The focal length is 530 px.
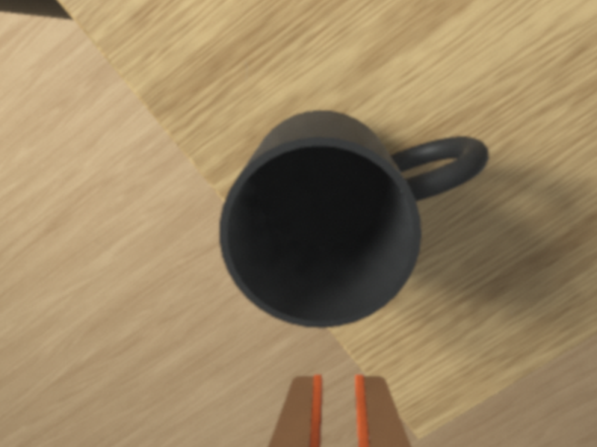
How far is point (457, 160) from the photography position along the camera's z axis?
0.645ft

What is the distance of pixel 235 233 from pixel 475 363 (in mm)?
172

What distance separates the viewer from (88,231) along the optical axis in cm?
117.5

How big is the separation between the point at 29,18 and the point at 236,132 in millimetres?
980

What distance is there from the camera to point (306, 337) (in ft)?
4.04

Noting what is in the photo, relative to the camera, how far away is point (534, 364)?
0.30 m

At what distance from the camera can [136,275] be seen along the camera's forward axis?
1.20 m

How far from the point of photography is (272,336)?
4.051 ft

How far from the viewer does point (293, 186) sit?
0.27m

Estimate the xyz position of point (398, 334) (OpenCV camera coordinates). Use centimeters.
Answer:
(5.6, 6.2, 29.8)

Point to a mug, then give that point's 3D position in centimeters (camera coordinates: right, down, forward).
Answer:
(333, 216), at (1.8, -0.4, 27.3)

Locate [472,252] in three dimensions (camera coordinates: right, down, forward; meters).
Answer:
(0.093, 0.016, 0.280)

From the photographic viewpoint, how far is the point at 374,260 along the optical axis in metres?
0.23
